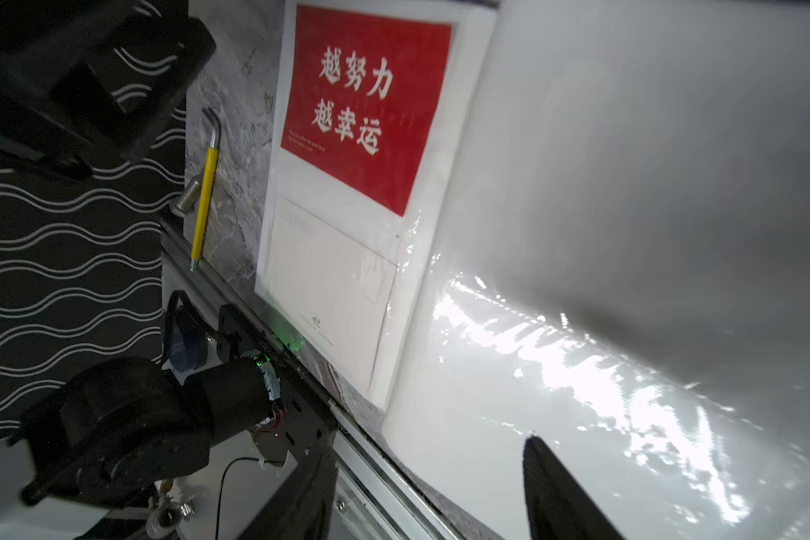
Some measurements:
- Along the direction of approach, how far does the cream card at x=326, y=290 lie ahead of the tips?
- about 0.15 metres
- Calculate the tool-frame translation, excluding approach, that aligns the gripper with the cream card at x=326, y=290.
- 0.08 metres to the left, 0.03 metres down
